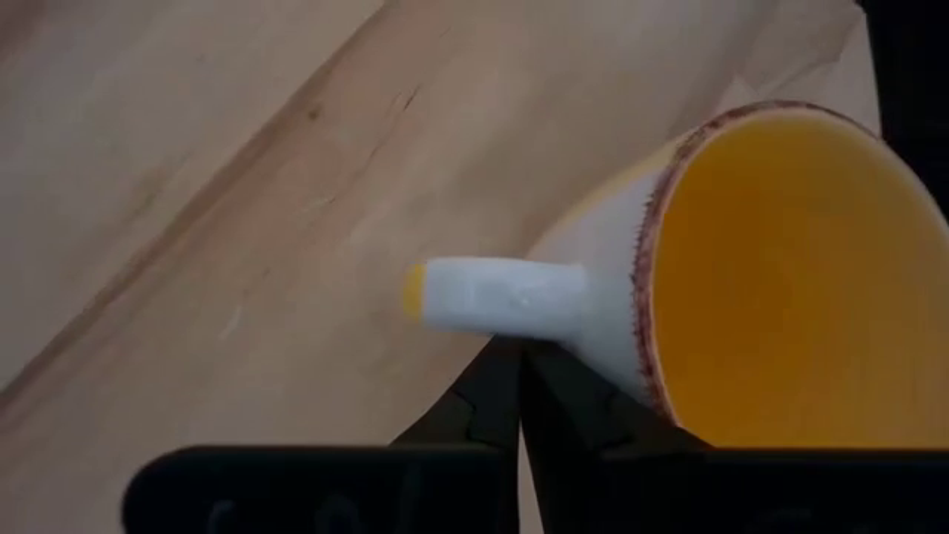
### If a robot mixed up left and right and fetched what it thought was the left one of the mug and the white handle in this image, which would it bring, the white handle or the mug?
the mug

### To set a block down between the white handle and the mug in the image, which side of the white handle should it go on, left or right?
right

